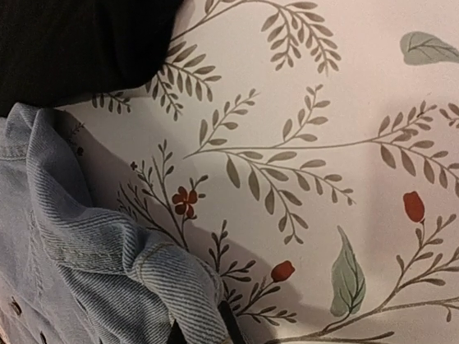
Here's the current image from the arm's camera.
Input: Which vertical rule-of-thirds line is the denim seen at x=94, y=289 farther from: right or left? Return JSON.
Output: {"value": "right"}
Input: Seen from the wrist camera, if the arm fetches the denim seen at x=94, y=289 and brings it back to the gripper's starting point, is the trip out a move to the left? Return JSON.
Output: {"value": "yes"}
